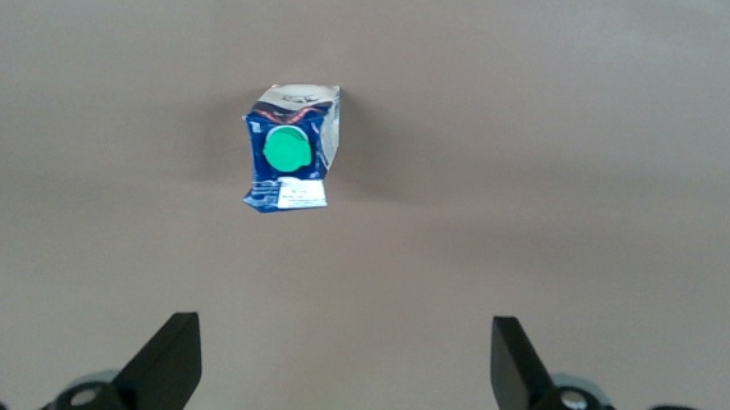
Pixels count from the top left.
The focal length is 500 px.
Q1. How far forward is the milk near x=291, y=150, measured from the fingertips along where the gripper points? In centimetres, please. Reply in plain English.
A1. That'd be 18.0 cm.

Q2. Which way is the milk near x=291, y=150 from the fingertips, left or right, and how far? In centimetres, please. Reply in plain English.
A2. Approximately 5.0 cm left.

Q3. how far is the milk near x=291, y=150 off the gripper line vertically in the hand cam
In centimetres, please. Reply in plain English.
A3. Looks like 3.8 cm up.

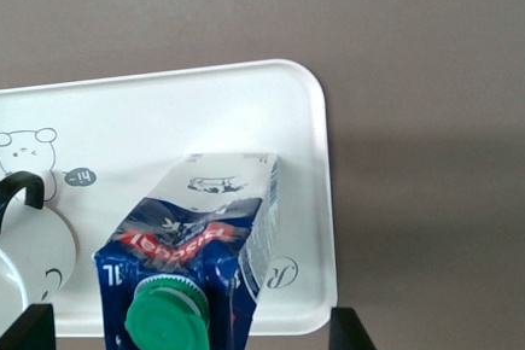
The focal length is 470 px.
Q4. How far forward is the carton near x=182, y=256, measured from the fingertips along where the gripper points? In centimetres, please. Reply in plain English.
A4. That'd be 3.2 cm.

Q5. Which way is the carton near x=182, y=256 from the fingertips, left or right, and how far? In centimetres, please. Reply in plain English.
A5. Approximately 0.7 cm left.

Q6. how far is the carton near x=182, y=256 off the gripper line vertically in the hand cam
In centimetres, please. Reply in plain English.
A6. Looks like 1.1 cm up.

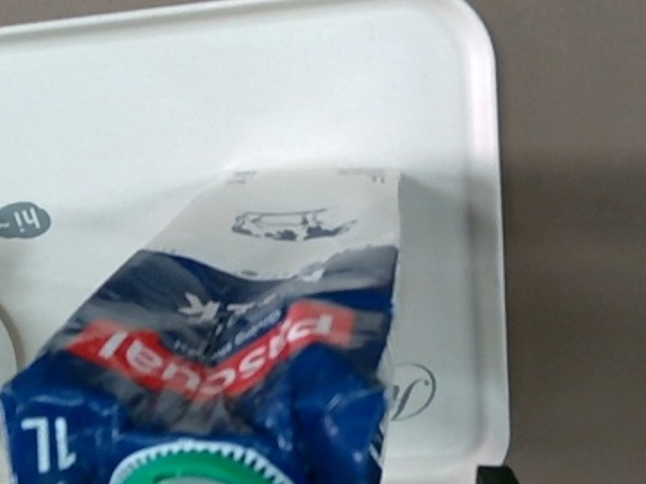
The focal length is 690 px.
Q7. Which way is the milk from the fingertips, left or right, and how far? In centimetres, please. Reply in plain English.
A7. Approximately 0.5 cm left.

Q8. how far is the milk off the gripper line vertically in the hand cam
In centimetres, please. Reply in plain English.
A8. Looks like 3.8 cm up.

